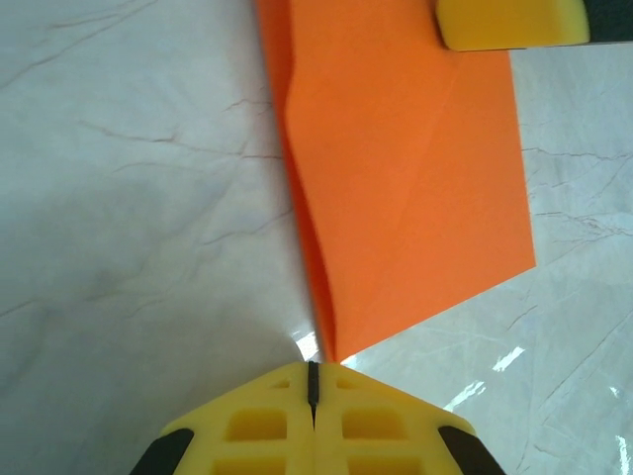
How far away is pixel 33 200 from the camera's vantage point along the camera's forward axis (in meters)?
0.068

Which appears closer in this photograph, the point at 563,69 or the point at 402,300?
the point at 402,300

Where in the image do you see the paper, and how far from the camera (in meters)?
(406, 178), 0.110 meters

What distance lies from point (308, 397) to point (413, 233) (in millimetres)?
59

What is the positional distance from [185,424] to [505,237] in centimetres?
11.7

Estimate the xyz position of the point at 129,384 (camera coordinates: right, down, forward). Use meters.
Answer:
(-0.036, 0.029, 0.076)

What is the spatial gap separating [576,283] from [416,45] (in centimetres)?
11.7

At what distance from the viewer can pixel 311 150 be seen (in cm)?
9.5

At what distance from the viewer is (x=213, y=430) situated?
6.3 cm

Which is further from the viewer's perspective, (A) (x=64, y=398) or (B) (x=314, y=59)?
(B) (x=314, y=59)

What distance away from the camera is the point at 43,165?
6.8 centimetres

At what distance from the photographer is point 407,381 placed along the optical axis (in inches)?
4.42

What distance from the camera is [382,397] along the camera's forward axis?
0.239 feet

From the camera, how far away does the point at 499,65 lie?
13.0 centimetres

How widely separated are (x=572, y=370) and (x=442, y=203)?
101 millimetres

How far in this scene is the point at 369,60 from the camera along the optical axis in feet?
0.335

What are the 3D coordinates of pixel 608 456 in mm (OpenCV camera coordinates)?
(134, 98, 173)

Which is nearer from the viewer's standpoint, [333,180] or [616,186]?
[333,180]
